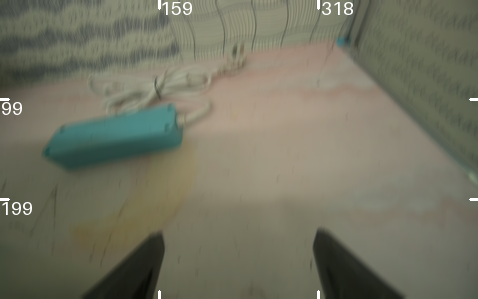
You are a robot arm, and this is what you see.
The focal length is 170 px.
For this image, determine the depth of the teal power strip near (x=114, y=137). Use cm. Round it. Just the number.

20

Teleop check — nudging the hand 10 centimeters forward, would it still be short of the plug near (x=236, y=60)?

yes

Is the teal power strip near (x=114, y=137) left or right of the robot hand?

left

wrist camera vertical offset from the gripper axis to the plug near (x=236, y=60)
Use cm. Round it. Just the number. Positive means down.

-8

